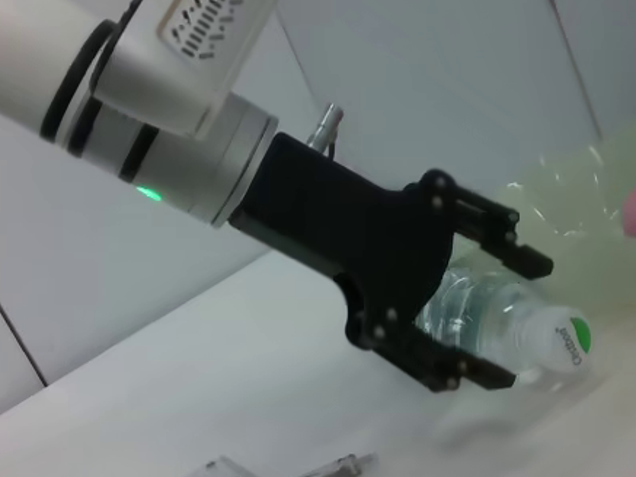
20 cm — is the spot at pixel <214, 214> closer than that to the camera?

No

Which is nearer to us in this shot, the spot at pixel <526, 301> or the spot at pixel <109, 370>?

spot at pixel <526, 301>

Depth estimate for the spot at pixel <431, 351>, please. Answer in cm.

40.3

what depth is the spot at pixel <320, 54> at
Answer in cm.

94.4

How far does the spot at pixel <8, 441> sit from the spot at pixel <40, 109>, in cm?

49.0

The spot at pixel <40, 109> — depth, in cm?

35.0

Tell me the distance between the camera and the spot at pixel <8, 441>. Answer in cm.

76.0

